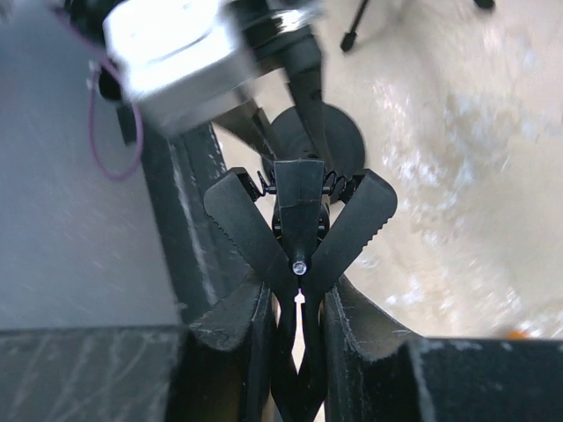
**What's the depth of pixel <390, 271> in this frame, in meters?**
0.381 m from the camera.

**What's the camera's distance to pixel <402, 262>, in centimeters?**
That's 37.8 cm.

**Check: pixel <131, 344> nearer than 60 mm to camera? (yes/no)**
yes

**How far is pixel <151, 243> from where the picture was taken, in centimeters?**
I'd say 48.9 cm.

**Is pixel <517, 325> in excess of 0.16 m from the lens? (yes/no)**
yes

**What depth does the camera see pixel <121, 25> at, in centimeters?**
Pixel <121, 25> sits about 13.3 cm away.

